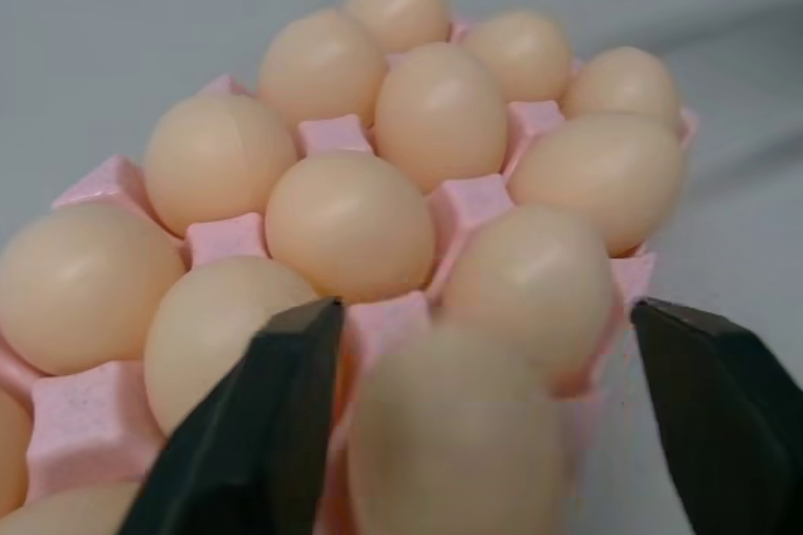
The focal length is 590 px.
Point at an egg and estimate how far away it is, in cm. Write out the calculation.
Position in the image: (81, 278)
Endpoints: (39, 367), (119, 210)
Apparent span = √((119 - 39)² + (367 - 210)²) = 176 px
Actual span ≈ 3.5 cm
Depth = focal length × actual span / apparent span = 590 × 3.5 / 176 = 11.7 cm
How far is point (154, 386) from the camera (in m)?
0.11
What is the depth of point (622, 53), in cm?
18.3
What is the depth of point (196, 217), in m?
0.14
